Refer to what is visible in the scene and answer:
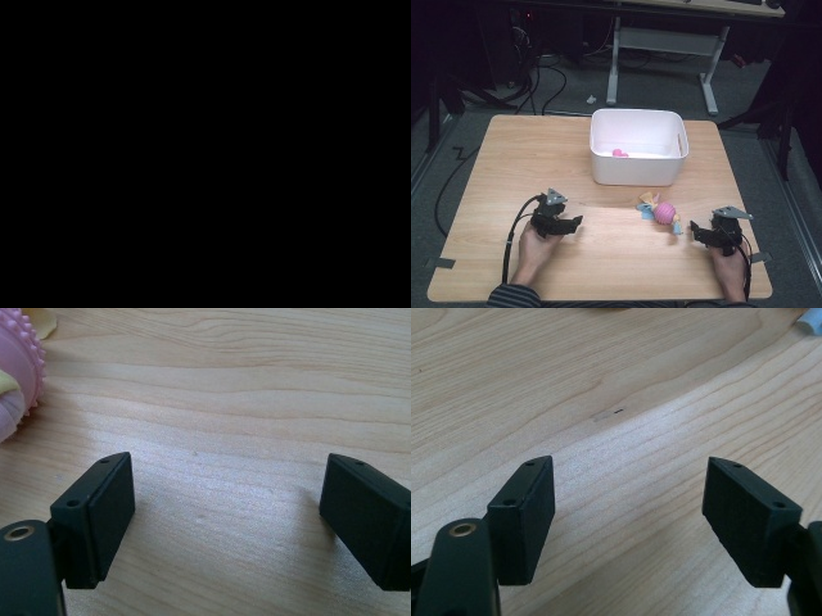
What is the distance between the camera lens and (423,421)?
0.126 m

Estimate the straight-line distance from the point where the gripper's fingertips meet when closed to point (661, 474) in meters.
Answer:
0.025

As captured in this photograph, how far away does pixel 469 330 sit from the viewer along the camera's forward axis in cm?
15.5

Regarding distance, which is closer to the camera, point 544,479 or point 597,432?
point 544,479

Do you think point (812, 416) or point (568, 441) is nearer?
point (568, 441)

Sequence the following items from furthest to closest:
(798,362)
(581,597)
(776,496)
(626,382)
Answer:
(798,362) → (626,382) → (581,597) → (776,496)

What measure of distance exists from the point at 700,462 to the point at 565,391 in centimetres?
7.8

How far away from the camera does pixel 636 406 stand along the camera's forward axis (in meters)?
0.148

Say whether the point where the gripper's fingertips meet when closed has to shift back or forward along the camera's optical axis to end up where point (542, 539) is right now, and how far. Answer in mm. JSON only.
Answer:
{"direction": "back", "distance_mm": 30}

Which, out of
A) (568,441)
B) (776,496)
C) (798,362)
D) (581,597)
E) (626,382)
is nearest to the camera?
(776,496)

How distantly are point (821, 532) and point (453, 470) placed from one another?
0.129 m

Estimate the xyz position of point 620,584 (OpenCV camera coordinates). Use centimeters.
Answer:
(0.2, 4.8, 10.8)

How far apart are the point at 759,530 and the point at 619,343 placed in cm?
13.4

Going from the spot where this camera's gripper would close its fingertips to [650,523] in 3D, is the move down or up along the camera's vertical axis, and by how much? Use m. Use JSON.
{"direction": "down", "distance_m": 0.019}

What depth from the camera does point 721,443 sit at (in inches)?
5.70

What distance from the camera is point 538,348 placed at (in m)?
0.156

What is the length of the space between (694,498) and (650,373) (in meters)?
0.076

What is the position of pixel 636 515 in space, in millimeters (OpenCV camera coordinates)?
(8, 23, 121)

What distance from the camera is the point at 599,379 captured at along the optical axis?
0.500 ft

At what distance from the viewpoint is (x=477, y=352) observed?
14.8 centimetres

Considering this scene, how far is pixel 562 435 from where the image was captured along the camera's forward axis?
0.133 metres

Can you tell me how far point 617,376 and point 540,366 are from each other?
0.043 m

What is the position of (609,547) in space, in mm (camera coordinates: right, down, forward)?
(-3, 35, 113)

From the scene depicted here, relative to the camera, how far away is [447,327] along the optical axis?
0.153 meters

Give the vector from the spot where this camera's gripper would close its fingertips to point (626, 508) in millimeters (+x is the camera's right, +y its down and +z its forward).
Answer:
(0, 13, 8)

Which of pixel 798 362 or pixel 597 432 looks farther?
pixel 798 362

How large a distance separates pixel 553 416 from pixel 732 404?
98mm
